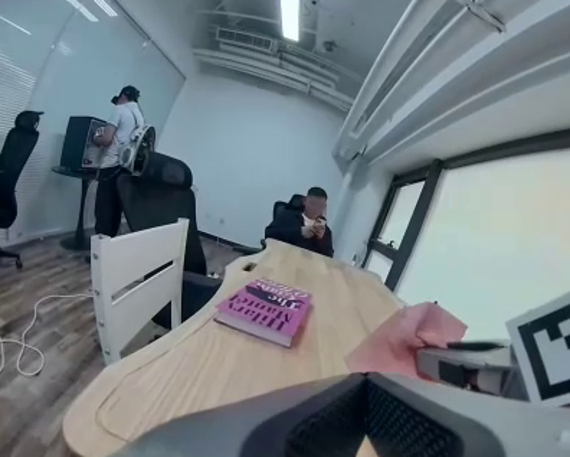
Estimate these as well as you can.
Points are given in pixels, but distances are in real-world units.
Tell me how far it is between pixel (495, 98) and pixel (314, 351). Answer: roughly 1.22 metres
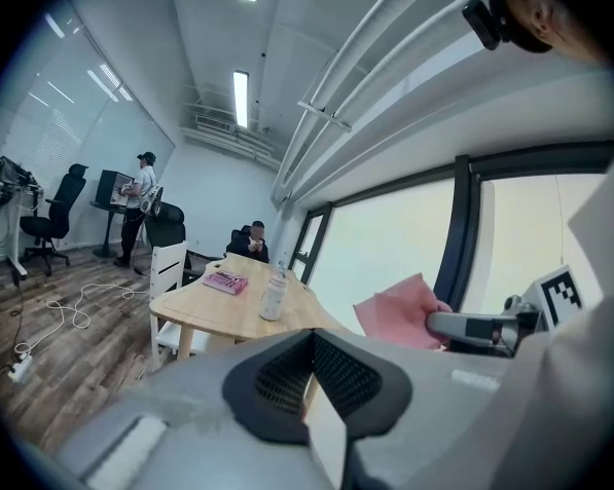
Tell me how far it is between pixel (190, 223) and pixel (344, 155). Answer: roughly 3.60 metres
